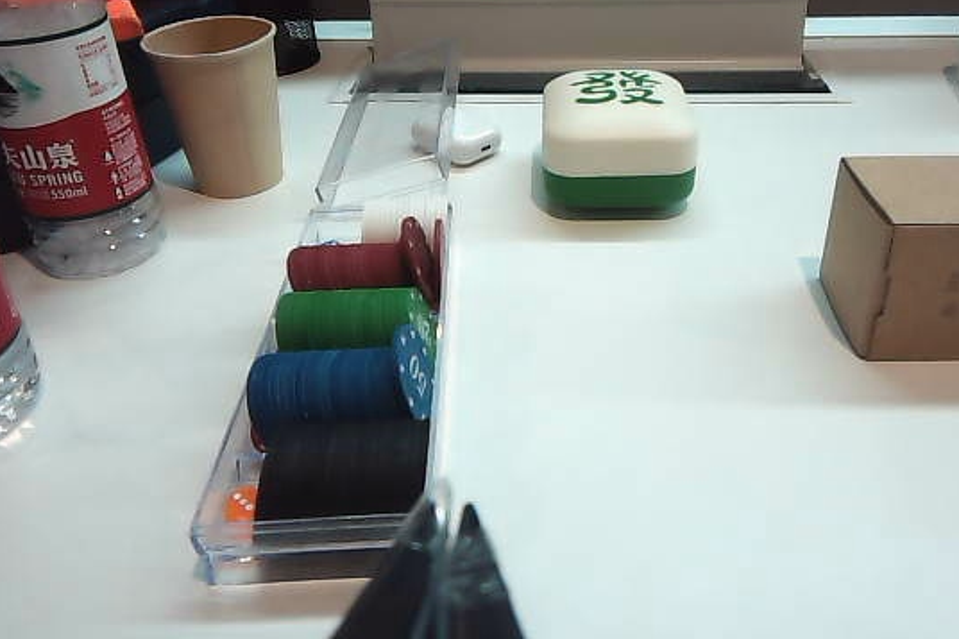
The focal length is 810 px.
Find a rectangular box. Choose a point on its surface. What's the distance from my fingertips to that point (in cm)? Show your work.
Where the fingertips would meet: pixel (443, 537), depth ≈ 9.5 cm
Rectangular box: pixel (950, 258), depth ≈ 32.7 cm
Forward = object depth - fingertip depth = 32.7 - 9.5 = 23.2 cm
Right of the fingertips ≈ 18.1 cm
Down from the fingertips ≈ -1.9 cm
Straight-line distance = √(forward² + right² + down²) = √(23.2² + 18.1² + (-1.9)²) = 29.5 cm
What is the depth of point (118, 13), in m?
0.464
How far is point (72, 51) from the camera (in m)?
0.371
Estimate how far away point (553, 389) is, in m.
0.340
